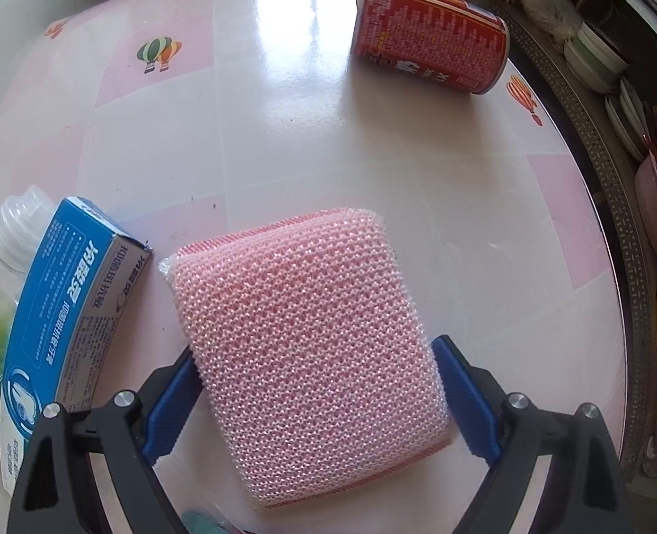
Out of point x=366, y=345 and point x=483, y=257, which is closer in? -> point x=366, y=345
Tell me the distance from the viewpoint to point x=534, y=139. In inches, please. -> 6.2 in
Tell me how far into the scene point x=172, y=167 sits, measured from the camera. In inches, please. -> 4.8 in
